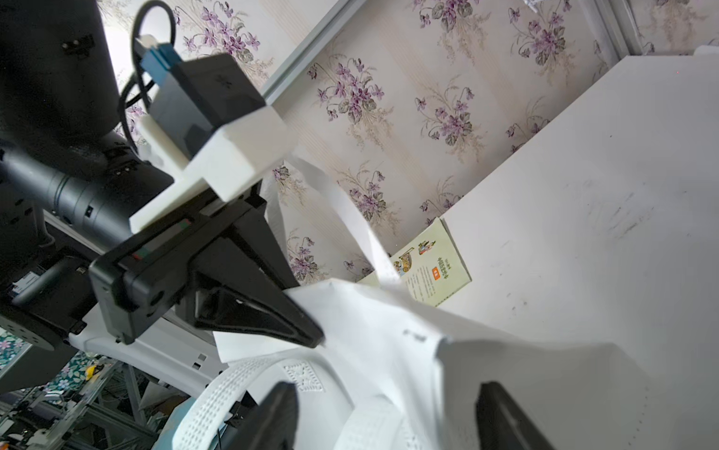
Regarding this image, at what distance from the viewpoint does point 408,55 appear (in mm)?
580

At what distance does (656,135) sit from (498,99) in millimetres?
275

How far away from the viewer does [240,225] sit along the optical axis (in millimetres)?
181

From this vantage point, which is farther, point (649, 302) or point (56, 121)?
point (649, 302)

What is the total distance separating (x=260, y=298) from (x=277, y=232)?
0.054m

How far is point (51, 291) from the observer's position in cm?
35.6

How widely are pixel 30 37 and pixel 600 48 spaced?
2.539 ft

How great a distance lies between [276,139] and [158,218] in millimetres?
76

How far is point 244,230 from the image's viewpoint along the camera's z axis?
0.592ft

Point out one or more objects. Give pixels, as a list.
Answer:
- white strap (362, 446)

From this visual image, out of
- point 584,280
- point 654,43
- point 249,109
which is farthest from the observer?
point 654,43

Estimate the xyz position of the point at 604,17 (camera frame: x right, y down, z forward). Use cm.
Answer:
(44.5, -35.0, 53.7)

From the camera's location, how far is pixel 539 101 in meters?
0.608

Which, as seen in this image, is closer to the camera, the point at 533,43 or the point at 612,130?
the point at 612,130

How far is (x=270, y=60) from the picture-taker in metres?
0.576

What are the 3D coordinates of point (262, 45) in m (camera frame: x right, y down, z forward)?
(-0.170, -0.295, 0.566)

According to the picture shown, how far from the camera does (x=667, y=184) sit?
1.114 ft

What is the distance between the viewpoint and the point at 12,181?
18.9cm
